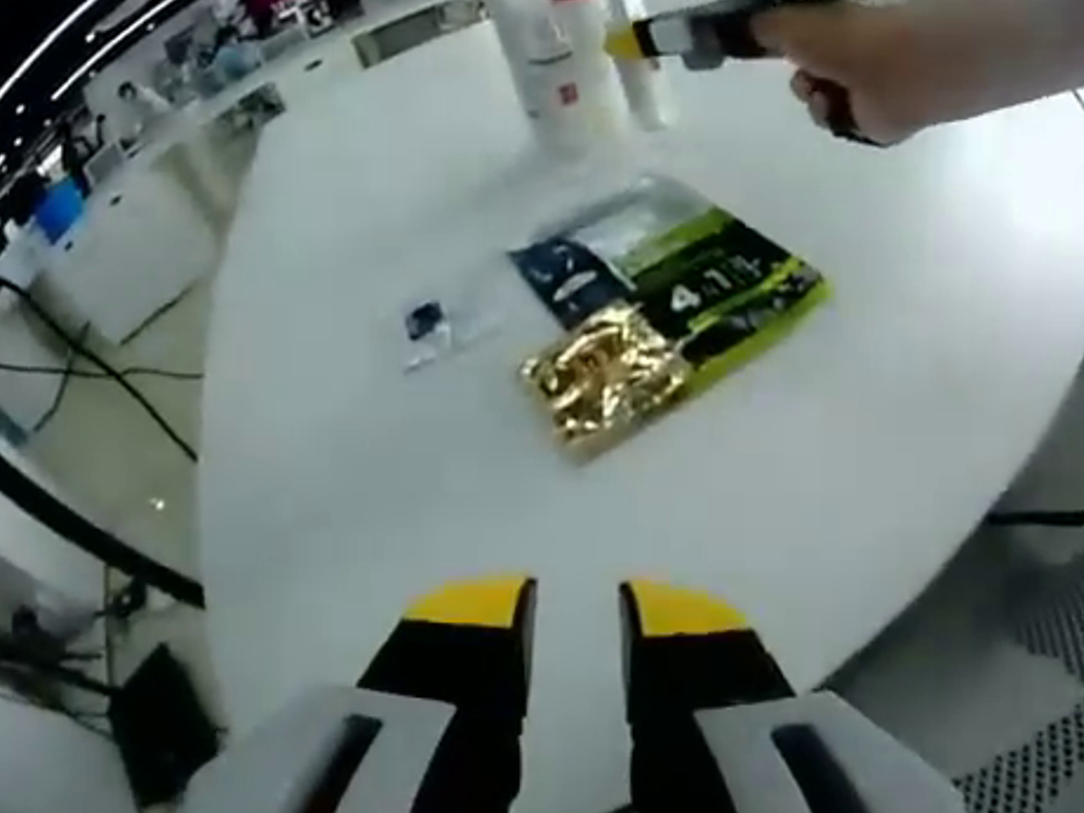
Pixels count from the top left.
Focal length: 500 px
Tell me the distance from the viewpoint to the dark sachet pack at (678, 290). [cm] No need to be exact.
24cm
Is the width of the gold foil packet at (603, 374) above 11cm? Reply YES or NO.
NO
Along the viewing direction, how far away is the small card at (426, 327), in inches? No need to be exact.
10in
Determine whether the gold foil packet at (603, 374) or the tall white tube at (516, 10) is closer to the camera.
The gold foil packet
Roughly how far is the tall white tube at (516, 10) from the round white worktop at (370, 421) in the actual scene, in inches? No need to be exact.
11in
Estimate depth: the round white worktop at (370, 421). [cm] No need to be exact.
23cm
